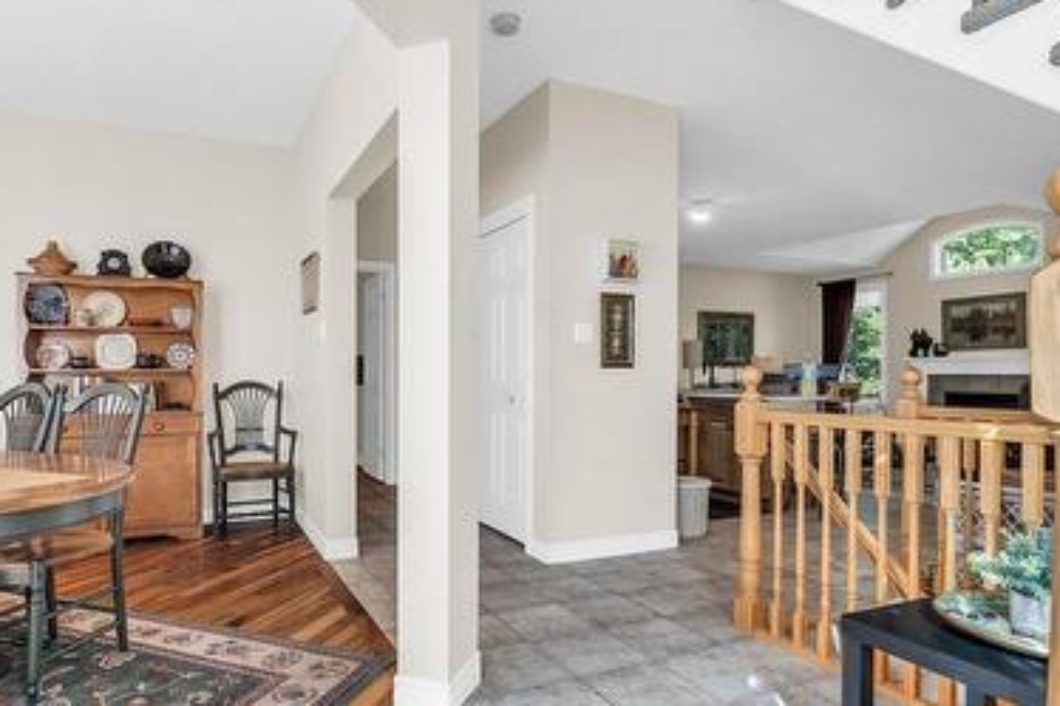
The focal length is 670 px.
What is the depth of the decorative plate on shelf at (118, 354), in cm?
429.1
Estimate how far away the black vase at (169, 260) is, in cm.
428.9
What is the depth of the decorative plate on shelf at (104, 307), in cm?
432.4
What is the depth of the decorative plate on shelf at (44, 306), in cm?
411.3
